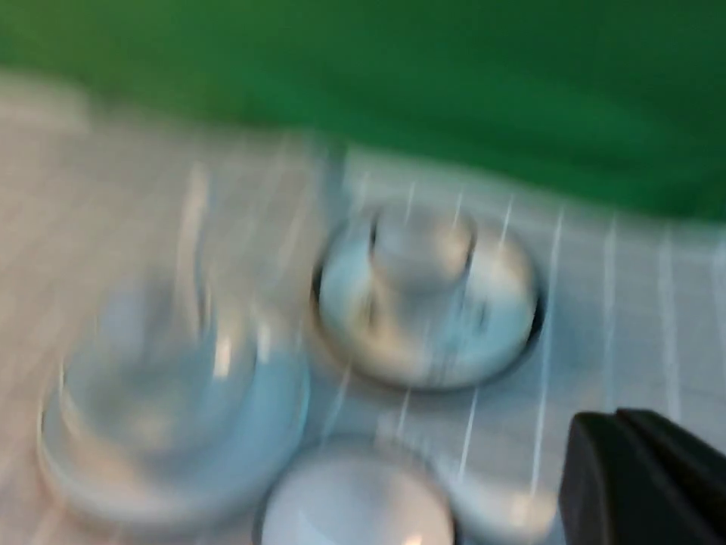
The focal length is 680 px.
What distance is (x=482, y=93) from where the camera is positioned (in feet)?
2.091

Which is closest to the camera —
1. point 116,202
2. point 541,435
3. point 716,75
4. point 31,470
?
point 31,470

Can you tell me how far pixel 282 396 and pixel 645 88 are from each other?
0.403 meters

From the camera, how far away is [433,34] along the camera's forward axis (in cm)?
61.7

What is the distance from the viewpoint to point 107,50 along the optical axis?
2.339ft

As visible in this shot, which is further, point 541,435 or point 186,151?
point 186,151

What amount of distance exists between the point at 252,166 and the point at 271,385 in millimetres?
369

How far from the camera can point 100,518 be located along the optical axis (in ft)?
1.440

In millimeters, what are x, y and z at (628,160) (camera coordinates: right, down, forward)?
(246, -103, 638)

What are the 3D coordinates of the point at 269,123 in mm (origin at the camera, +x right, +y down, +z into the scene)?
(-97, -154, 713)

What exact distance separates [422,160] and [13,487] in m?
0.455

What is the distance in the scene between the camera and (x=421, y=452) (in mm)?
507

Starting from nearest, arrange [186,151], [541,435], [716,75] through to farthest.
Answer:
[541,435] → [716,75] → [186,151]

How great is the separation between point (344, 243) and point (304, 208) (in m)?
0.117

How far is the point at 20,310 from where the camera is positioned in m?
0.618

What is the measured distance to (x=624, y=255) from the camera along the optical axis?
727mm

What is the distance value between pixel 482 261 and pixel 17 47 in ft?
1.770

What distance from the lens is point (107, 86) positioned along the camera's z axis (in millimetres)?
737

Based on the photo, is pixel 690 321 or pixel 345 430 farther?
pixel 690 321

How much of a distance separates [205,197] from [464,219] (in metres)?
0.295

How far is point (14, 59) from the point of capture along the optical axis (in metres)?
0.749

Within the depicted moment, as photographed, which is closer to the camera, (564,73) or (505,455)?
(505,455)

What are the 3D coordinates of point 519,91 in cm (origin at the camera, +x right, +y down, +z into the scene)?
(14.2, -16.4, 62.7)
